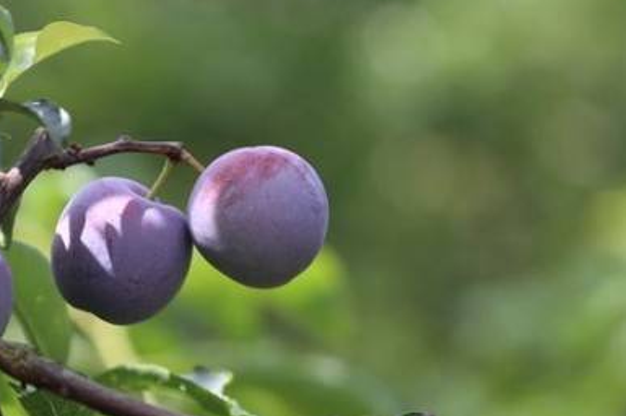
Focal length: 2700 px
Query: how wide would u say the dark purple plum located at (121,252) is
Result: 0.044 m.
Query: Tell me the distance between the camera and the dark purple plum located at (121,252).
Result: 0.811 m.
